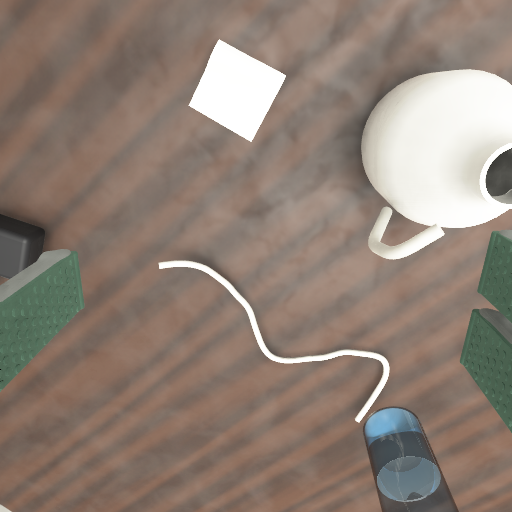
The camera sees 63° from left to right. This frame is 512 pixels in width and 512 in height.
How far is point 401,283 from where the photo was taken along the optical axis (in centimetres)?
41.4

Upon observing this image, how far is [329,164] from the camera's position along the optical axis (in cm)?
37.5

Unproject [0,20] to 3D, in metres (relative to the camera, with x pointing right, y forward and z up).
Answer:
(-0.211, 0.345, 0.195)

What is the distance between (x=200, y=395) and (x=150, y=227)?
0.672 ft

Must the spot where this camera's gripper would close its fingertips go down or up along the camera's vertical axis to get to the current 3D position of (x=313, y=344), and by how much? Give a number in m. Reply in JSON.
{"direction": "down", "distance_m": 0.081}

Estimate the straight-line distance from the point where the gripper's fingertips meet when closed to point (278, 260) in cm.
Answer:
23.7

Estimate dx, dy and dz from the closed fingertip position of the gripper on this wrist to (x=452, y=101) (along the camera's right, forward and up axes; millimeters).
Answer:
(113, 80, 109)

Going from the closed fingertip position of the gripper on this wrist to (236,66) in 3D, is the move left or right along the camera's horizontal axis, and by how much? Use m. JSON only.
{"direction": "left", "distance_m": 0.024}

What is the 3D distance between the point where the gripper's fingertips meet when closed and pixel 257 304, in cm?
25.8

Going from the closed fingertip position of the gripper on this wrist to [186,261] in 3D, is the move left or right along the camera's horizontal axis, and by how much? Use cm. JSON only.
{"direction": "left", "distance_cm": 7.3}

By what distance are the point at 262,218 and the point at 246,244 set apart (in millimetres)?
31

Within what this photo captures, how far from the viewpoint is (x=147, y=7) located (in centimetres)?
33.6

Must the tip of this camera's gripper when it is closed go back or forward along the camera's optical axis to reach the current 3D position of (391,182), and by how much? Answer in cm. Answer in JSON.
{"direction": "forward", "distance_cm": 11.4}

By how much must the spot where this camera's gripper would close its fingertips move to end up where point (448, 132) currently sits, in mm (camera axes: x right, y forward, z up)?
(108, 75, 88)

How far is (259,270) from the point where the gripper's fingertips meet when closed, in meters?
0.242

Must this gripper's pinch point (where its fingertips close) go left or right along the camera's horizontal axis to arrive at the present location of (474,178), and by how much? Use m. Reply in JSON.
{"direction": "right", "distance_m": 0.112}

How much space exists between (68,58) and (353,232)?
294mm

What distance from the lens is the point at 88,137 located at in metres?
0.377

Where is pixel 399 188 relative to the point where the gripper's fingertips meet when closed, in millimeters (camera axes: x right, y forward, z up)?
(90, 109, 60)

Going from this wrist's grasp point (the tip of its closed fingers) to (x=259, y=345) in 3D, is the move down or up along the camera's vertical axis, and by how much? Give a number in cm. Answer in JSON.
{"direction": "down", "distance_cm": 8.0}
